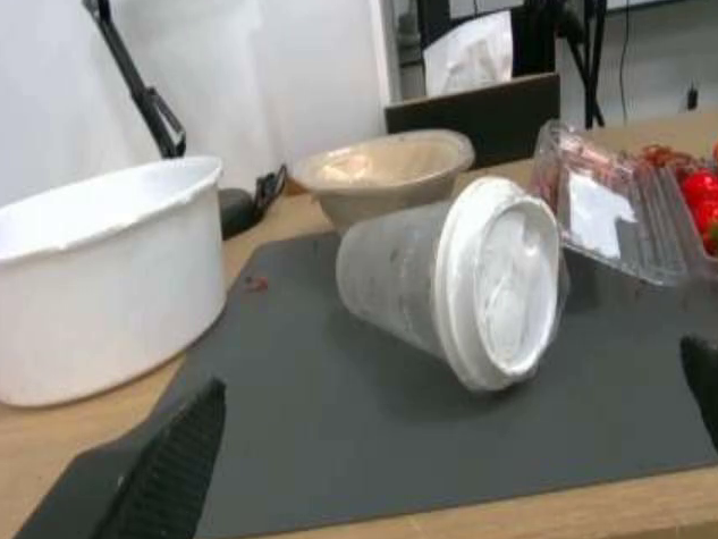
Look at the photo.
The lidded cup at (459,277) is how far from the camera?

About 27.2cm from the camera.

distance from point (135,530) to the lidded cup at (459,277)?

Somewhere around 20.7cm.

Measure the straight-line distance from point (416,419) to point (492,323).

Roughly 6.0cm in a straight line.

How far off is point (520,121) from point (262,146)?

Approximately 37.5cm.

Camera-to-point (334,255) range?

55.9cm from the camera.

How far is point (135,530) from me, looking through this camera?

Its depth is about 8.6cm.

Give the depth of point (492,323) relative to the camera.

That's 27.8cm.

